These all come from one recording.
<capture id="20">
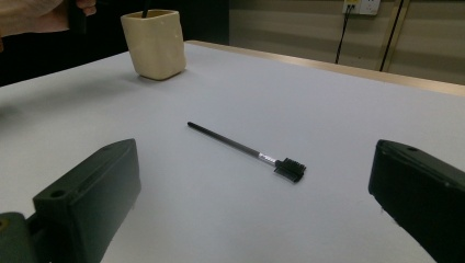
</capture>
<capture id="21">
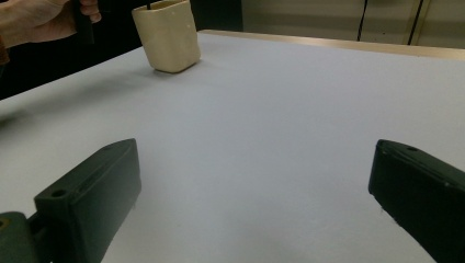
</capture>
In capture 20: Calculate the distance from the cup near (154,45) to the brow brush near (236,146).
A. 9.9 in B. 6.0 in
A. 9.9 in
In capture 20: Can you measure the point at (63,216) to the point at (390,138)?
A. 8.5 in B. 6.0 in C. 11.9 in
C. 11.9 in
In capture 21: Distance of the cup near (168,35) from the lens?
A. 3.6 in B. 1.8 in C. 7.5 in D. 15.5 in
D. 15.5 in
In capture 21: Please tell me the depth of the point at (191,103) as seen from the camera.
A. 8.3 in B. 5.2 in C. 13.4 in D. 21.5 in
C. 13.4 in
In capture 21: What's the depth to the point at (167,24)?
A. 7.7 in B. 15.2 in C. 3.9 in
B. 15.2 in
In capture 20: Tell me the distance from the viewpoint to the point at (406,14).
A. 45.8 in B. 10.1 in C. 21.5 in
A. 45.8 in
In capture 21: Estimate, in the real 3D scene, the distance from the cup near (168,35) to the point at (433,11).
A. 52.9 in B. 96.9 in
A. 52.9 in
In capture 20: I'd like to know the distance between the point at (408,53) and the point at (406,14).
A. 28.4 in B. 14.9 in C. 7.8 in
C. 7.8 in
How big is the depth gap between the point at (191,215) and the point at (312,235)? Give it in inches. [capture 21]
1.1 in
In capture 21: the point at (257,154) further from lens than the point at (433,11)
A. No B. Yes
A. No
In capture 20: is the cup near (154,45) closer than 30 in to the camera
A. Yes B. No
A. Yes
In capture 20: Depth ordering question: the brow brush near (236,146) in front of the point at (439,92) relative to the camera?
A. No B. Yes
B. Yes
